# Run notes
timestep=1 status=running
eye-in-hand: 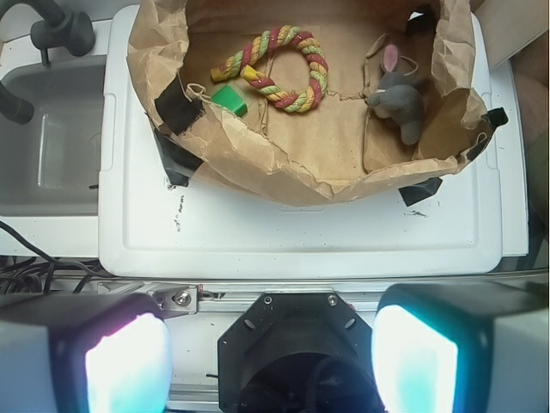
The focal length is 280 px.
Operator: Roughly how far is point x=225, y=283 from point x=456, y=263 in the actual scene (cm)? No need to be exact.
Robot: Point x=456, y=263 lies at a distance from point x=225, y=283 of about 23 cm.
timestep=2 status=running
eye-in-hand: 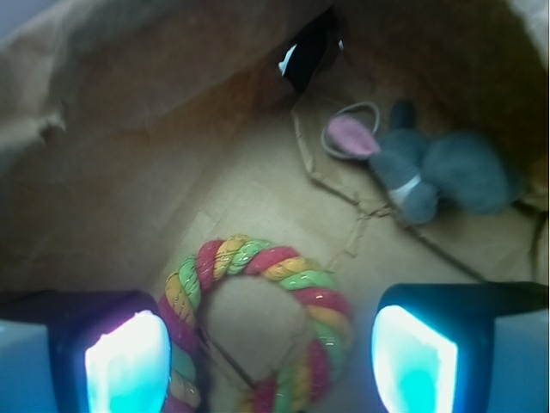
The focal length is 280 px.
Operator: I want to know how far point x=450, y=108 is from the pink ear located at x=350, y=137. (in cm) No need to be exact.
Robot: The distance of point x=450, y=108 from the pink ear located at x=350, y=137 is about 5 cm.
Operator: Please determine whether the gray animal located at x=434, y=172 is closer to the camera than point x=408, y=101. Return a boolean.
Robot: True
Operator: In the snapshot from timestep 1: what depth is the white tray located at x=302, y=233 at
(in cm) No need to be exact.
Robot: In camera coordinates, the white tray located at x=302, y=233 has a depth of 28 cm.
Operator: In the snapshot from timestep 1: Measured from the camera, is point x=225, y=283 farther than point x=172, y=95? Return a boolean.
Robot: True
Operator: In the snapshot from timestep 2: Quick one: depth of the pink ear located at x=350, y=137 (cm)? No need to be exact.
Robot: The distance between the lens and the pink ear located at x=350, y=137 is 13 cm.
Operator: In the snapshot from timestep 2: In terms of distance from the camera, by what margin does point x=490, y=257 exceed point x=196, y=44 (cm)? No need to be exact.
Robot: Along the viewing axis, point x=490, y=257 lies beyond point x=196, y=44 by 4 cm.
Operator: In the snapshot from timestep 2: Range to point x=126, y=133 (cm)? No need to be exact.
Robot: Judging by eye, point x=126, y=133 is 11 cm from the camera.
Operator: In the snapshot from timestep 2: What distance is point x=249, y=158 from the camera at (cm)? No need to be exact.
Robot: The distance between the camera and point x=249, y=158 comes out to 16 cm.
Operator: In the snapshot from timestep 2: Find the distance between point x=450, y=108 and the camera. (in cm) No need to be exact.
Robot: The estimated depth of point x=450, y=108 from the camera is 13 cm.
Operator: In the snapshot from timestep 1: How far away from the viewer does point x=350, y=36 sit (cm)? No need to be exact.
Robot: Point x=350, y=36 lies at roughly 29 cm from the camera.
